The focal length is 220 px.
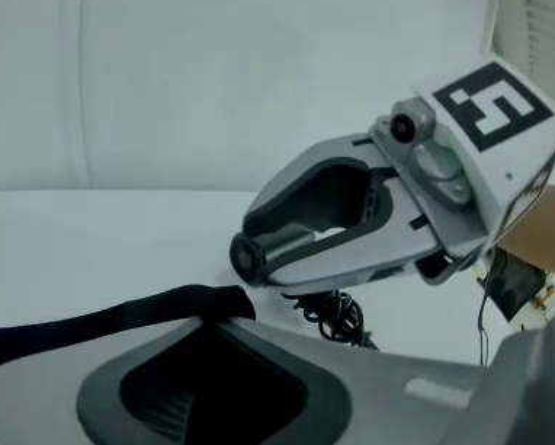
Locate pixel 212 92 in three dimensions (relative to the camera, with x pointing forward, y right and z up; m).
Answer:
(0.409, -0.125, 0.280)

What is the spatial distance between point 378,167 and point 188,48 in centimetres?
41.7

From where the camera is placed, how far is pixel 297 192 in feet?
0.51

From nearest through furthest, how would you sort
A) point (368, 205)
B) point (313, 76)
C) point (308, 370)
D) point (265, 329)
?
point (308, 370) → point (265, 329) → point (368, 205) → point (313, 76)

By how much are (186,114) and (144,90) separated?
0.334 ft

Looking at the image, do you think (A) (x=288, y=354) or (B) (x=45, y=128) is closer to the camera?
(A) (x=288, y=354)

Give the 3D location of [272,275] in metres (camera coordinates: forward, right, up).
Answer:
(0.124, -0.002, -0.030)

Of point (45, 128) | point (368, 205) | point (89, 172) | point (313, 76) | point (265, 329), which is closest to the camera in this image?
point (265, 329)

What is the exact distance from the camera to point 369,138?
15.7cm

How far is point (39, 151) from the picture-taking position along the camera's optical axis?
0.841 ft

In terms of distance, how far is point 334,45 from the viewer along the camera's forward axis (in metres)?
0.49

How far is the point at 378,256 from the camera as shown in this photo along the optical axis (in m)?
0.12

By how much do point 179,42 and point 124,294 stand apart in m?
0.45

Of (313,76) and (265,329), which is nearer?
(265,329)

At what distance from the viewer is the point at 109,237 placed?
0.28 metres

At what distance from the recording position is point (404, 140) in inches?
5.05

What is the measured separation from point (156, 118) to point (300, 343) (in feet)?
1.53

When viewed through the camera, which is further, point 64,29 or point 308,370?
point 64,29

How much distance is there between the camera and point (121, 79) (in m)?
0.29

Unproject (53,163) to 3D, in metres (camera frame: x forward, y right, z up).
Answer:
(0.287, -0.450, 0.122)

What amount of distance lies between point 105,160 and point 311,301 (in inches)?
18.55

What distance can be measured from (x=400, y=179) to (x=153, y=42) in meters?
0.45

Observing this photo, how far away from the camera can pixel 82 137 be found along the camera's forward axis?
30.1 centimetres
